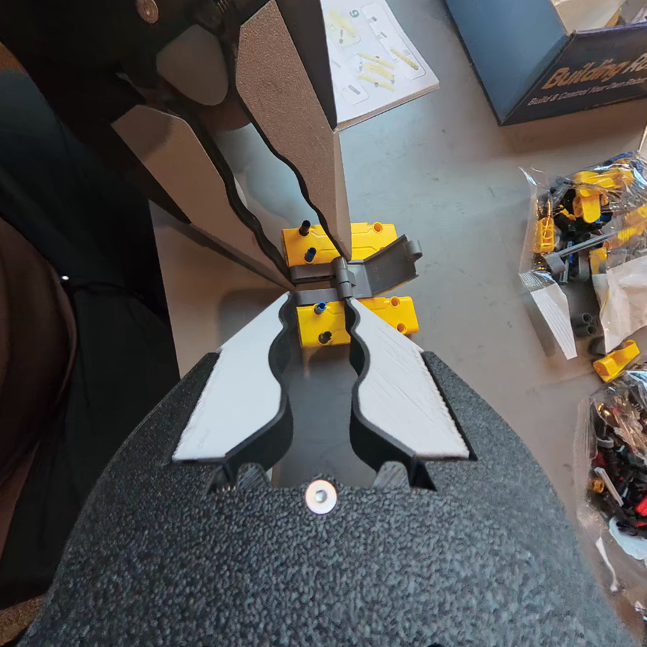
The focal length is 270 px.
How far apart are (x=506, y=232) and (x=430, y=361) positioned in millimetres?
159

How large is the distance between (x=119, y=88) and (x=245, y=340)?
96 mm

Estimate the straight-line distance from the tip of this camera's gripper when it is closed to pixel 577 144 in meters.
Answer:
0.247

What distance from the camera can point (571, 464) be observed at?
0.167m

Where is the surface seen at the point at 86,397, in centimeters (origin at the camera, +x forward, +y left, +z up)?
(22.6, 19.8, -6.1)

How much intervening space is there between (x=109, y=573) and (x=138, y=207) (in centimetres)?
34.5

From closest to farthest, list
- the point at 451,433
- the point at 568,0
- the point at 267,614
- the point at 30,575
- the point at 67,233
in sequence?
the point at 267,614 < the point at 451,433 < the point at 568,0 < the point at 30,575 < the point at 67,233

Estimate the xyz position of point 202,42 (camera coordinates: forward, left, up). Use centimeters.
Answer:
(10.0, 4.5, 10.3)

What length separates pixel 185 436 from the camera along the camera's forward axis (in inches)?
2.62

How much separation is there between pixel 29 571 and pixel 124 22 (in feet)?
1.123

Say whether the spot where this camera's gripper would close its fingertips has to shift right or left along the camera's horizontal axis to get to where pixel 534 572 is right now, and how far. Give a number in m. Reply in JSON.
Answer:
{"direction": "right", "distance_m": 0.034}

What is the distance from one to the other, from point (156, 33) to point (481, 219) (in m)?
0.197

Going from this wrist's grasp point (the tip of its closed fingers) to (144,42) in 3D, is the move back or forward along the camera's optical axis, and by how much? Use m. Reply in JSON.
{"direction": "back", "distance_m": 0.067}

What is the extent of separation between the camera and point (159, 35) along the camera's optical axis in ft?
0.282

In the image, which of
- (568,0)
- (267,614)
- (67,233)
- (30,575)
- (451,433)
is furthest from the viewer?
(67,233)

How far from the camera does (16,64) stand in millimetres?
593

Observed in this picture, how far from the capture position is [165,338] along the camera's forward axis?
10.80 inches

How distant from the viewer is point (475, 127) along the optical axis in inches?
8.14

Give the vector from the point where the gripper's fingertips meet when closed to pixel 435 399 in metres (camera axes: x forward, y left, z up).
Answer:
(-0.076, -0.032, -0.036)

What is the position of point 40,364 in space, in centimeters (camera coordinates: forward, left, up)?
(20.8, 21.8, -3.1)

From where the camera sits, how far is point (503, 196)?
198 mm

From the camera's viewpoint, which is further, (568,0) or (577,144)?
(577,144)

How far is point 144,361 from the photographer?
25.1cm

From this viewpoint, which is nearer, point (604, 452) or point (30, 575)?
point (604, 452)

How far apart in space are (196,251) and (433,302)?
15.2cm

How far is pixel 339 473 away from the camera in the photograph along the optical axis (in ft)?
0.495

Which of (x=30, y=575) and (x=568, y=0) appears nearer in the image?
(x=568, y=0)
